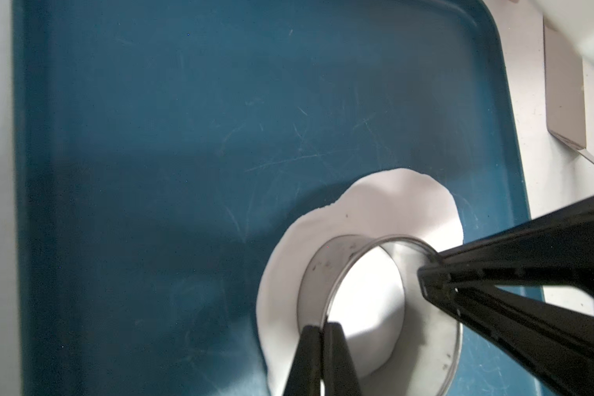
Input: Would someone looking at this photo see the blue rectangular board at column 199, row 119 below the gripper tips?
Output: No.
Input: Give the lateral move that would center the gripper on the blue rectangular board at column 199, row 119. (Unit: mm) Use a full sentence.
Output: The side-to-side move that centers the gripper on the blue rectangular board at column 199, row 119 is 53 millimeters left.
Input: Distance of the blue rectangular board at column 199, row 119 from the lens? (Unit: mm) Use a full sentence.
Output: The picture puts the blue rectangular board at column 199, row 119 at a depth of 111 millimeters.
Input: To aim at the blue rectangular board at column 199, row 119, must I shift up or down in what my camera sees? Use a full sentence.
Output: To point straight at the blue rectangular board at column 199, row 119, the robot's hand shifts in its camera picture up.
